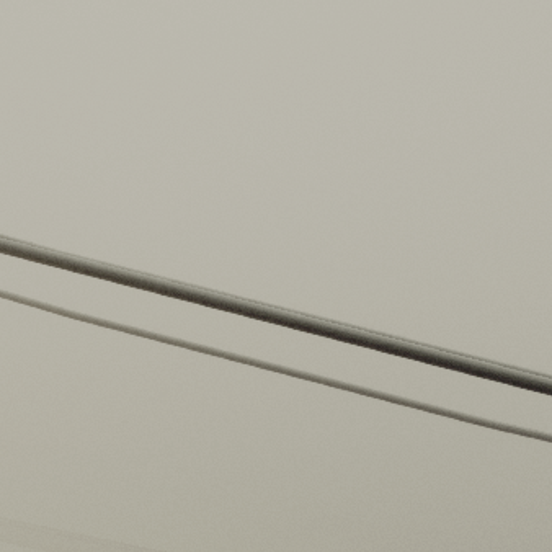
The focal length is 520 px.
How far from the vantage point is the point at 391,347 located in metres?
2.56

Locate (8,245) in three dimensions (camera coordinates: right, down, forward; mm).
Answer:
(-1375, -148, 2526)

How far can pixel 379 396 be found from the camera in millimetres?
5068

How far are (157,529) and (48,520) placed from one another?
1301 cm

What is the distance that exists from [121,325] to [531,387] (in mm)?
3658
